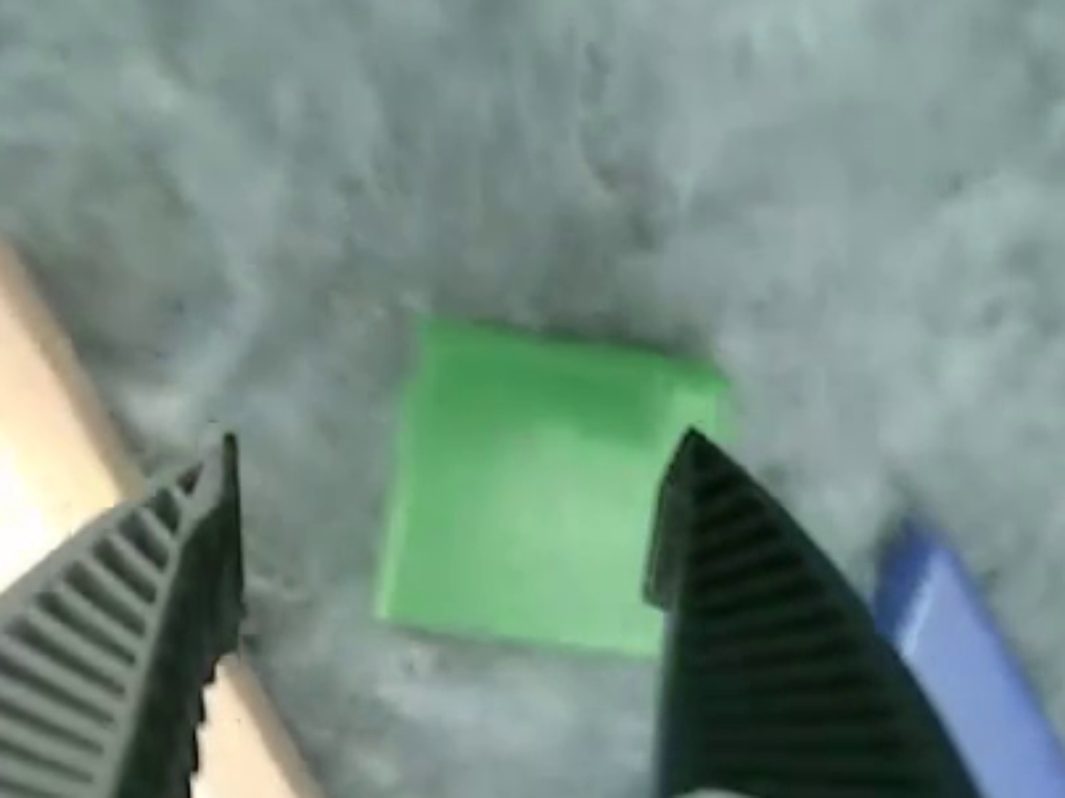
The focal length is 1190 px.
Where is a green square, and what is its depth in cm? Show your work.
Location: (535, 442)
Edges: (530, 639), (575, 344)
Apparent size = √((575 - 530)² + (639 - 344)²) = 298 px
Actual size ≈ 3.7 cm
Depth = focal length × actual size / apparent size = 1190 × 3.7 / 298 = 14.8 cm
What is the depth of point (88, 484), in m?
0.14
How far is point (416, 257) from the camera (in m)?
0.14
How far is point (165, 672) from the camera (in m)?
0.09
